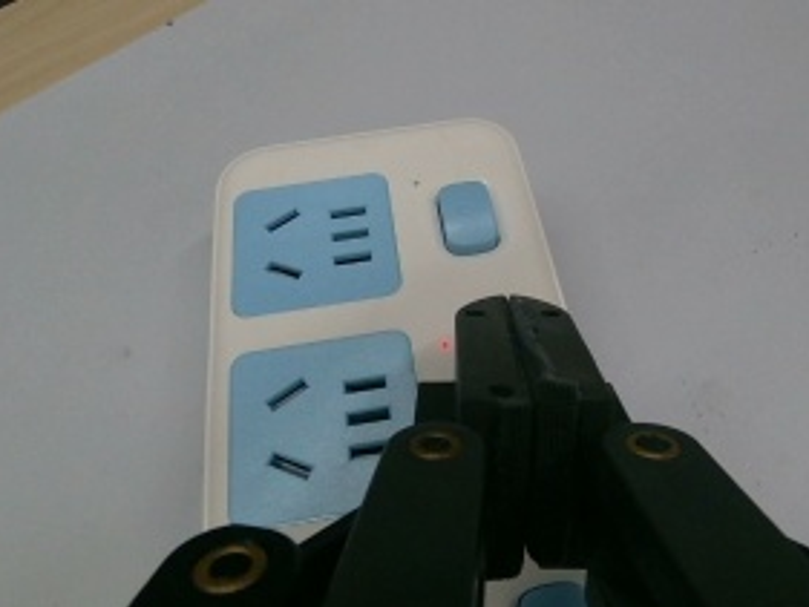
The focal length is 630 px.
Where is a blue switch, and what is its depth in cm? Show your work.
Location: (464, 220)
Endpoints: (442, 223), (496, 214)
Size in the image = √((496 - 442)² + (223 - 214)²) = 55 px
Physical size ≈ 1.2 cm
Distance = focal length · physical size / size in the image = 630 · 1.2 / 55 = 13.7 cm
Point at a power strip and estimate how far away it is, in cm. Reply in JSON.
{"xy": [372, 274], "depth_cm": 12.8}
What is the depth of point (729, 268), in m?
0.160
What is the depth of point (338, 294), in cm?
12.5
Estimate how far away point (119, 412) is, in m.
0.146
